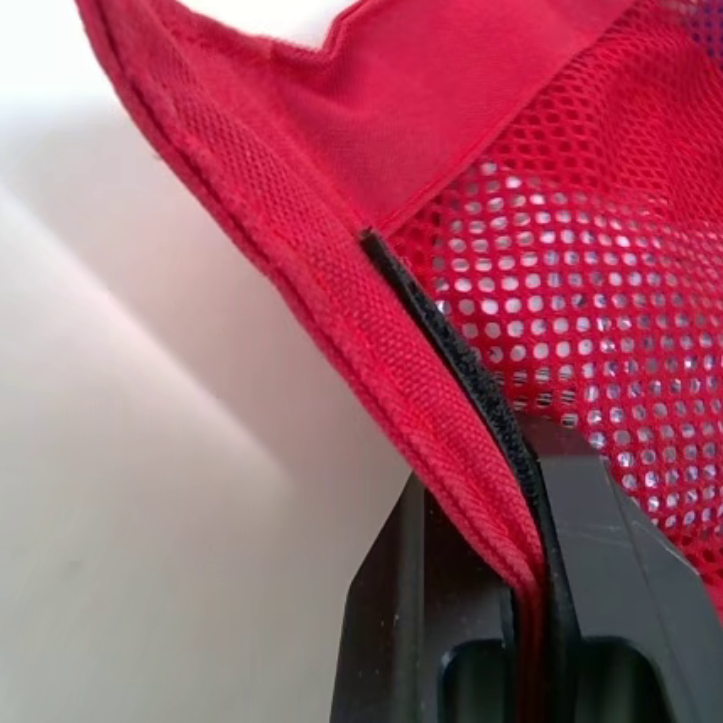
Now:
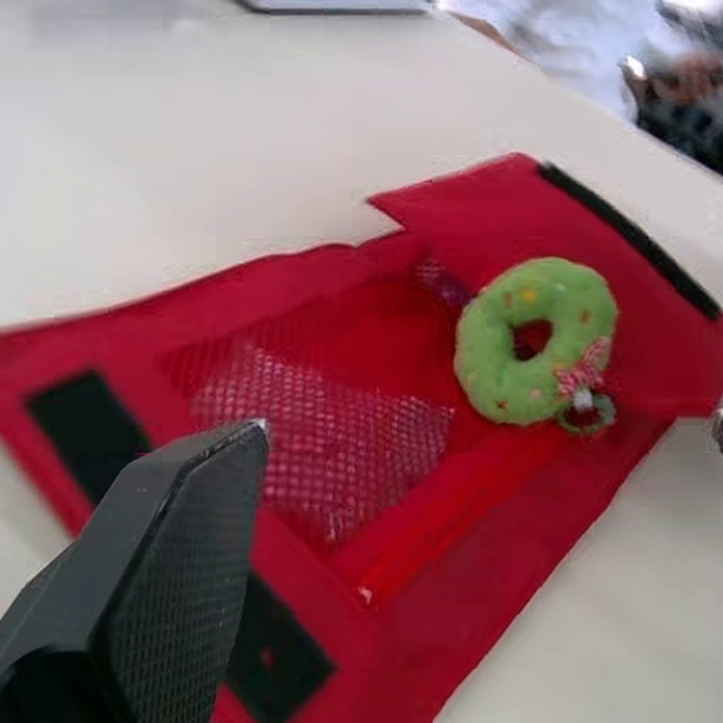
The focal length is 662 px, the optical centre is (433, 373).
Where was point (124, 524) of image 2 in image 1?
on the gripper
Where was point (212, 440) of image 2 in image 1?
on the gripper
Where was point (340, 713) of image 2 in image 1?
out of view
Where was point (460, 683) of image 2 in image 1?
out of view
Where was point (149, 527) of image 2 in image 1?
on the gripper
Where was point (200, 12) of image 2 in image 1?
out of view
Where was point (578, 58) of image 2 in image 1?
out of view
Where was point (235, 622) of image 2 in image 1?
on the gripper
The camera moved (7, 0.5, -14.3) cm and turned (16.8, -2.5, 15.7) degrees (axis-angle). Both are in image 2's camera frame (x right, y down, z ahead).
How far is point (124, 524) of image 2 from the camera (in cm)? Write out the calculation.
Same point in image 1: it moves with the camera, so can't triangulate
Estimated depth ≈ 6.6 cm
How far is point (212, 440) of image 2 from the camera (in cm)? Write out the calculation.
Same point in image 1: it moves with the camera, so can't triangulate
Estimated depth ≈ 8.6 cm
